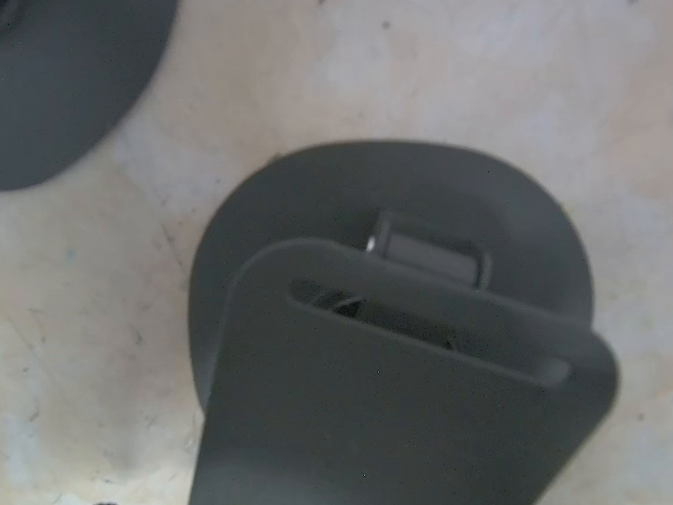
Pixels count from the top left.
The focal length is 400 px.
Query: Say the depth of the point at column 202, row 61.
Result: Close to 0.073 metres.
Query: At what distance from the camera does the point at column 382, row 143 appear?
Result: Estimated at 0.075 metres.
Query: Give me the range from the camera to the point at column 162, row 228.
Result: It's about 0.081 metres away.
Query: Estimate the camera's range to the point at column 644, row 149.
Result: It's 0.074 metres away.
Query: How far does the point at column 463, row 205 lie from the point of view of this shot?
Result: It's 0.076 metres away.
